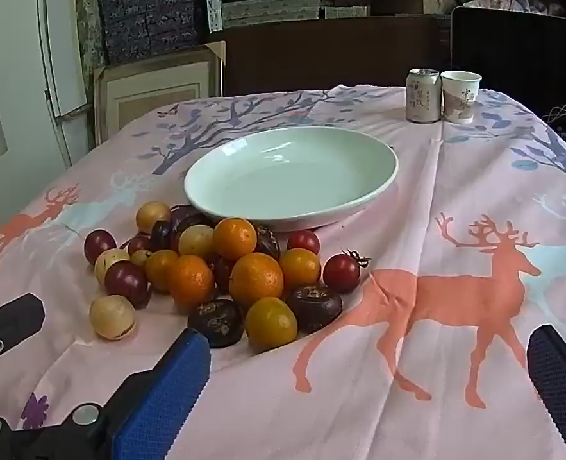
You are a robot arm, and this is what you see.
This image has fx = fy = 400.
[request] Looking at this photo, what's the depth of the spot at 454,31?
A: 113.7 centimetres
B: 74.2 centimetres
C: 174.2 centimetres
[reply] A
[request] Looking at this photo, what's the depth of the spot at 549,85?
A: 110.1 centimetres
B: 218.0 centimetres
[reply] A
[request] Looking at this photo, what's the depth of the spot at 238,38?
A: 568.1 centimetres
B: 1135.1 centimetres
C: 284.4 centimetres
D: 142.3 centimetres
[reply] D
[request] Looking at this photo, what's the depth of the spot at 193,63?
A: 145.5 centimetres
B: 243.1 centimetres
[reply] A
[request] Looking at this photo, what's the depth of the spot at 180,162?
A: 62.6 centimetres
B: 90.7 centimetres
C: 190.0 centimetres
D: 131.3 centimetres
[reply] A
[request] Looking at this photo, what's the depth of the spot at 181,108?
A: 42.7 centimetres
B: 90.4 centimetres
C: 20.2 centimetres
D: 9.6 centimetres
[reply] B
